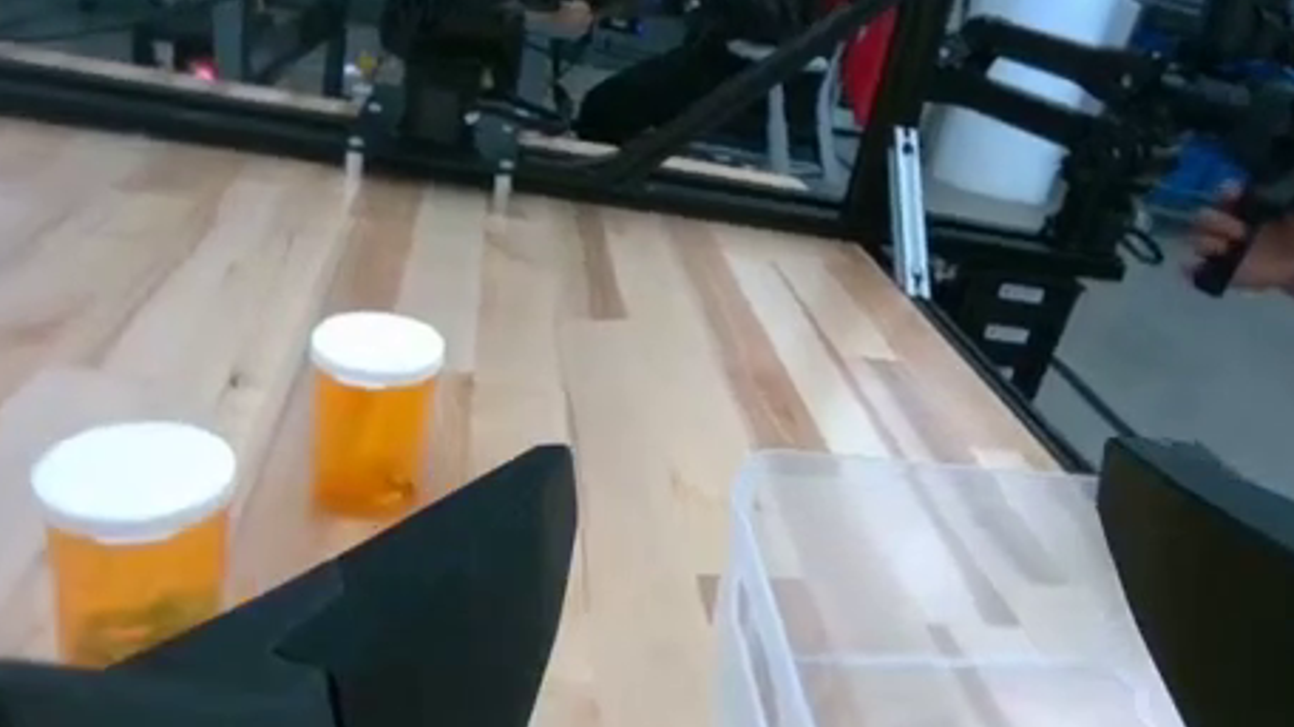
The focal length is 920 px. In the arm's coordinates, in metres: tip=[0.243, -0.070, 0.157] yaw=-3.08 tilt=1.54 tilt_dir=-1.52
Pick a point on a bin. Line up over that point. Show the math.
Bin: pixel (937, 637)
Spot straight below the gripper: below the image
Error right in the image ≈ 0.106 m
Error up in the image ≈ 0.192 m
Image right, in the arm's axes = (cos(yaw), sin(yaw)) = (cos(-3.08), sin(-3.08)) = (-0.998, -0.062)
Image up, in the arm's axes = (-sin(yaw), cos(yaw)) = (0.062, -0.998)
Move = error right × image right + error up × image up = 0.106 × (-0.998, -0.062) + 0.192 × (0.062, -0.998) = (-0.094, -0.198) m
New position = tip + move = (0.243, -0.070) + (-0.094, -0.198) = (0.149, -0.268) m
Distance to move = √((-0.094)² + (-0.198)²) = 0.219 m
Lined up already (within 0.02 m)? 0.219 ≥ 0.02, so no
